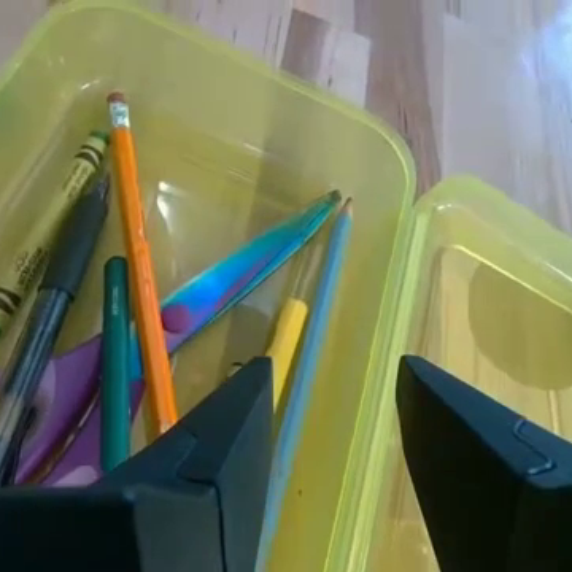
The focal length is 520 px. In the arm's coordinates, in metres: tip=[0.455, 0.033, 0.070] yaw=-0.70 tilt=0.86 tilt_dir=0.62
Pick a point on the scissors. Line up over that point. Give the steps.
Scissors: pixel (223, 278)
Going straight down, the gripper lands at: (256, 436)
Error right in the picture ~ -0.017 m
Error up in the picture ~ 0.053 m
Picture right, in the arm's axes = (cos(yaw), sin(yaw)) = (cos(-0.70), sin(-0.70)) = (0.765, -0.644)
Picture up, in the arm's axes = (-sin(yaw), cos(yaw)) = (0.644, 0.765)
Move = error right * picture right + error up * picture up = -0.017 * (0.765, -0.644) + 0.053 * (0.644, 0.765) = (0.021, 0.051) m
Goal = tip + move = (0.455, 0.033) + (0.021, 0.051) = (0.476, 0.084) m
Length of the move = sqrt(0.021**2 + 0.051**2) = 0.055 m
Lined up already (within 0.02 m)? 0.055 >= 0.02, so no
